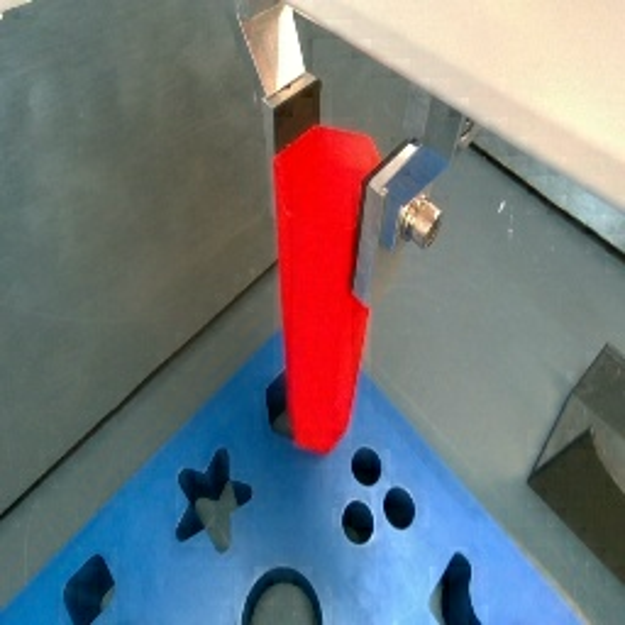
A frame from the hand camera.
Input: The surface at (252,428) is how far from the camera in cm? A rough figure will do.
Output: approximately 25 centimetres
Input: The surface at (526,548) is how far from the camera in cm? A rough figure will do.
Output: approximately 27 centimetres
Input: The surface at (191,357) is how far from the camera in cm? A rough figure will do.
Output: approximately 32 centimetres
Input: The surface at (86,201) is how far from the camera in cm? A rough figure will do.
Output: approximately 27 centimetres
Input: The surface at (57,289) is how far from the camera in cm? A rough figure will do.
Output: approximately 27 centimetres
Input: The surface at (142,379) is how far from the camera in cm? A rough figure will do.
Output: approximately 30 centimetres
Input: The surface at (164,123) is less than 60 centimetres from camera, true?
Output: yes
